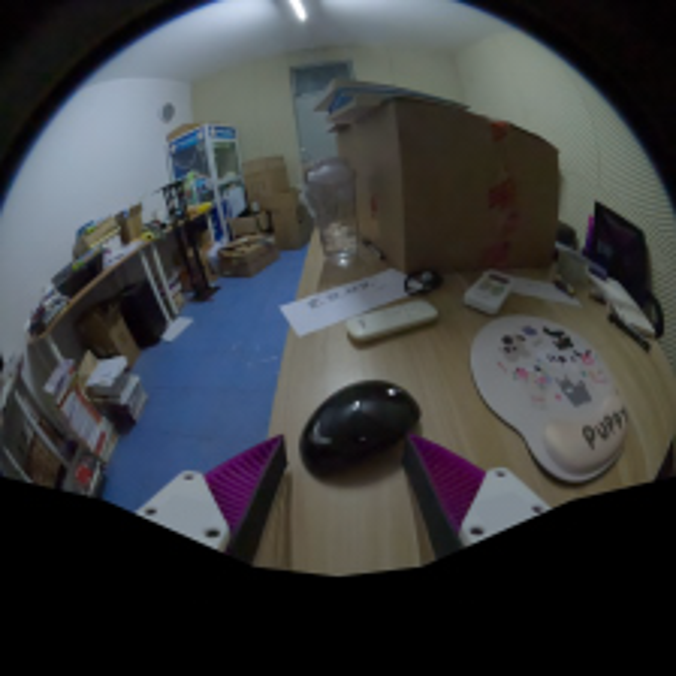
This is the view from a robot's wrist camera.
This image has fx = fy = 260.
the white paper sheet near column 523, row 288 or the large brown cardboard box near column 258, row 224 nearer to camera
The white paper sheet.

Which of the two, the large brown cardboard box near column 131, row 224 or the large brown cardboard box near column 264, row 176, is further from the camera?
The large brown cardboard box near column 264, row 176.

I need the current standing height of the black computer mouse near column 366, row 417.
Approximately 0.033 metres.

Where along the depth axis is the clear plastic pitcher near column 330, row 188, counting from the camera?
Approximately 0.419 metres.

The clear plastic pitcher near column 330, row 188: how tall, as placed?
Approximately 0.195 metres.

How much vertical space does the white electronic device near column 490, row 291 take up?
Approximately 0.020 metres.

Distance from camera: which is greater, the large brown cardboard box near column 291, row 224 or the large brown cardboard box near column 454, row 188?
The large brown cardboard box near column 291, row 224.

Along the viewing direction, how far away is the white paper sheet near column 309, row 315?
Approximately 0.378 metres.

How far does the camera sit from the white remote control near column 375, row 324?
Approximately 0.318 metres.

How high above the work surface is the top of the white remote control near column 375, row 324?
Approximately 0.015 metres.

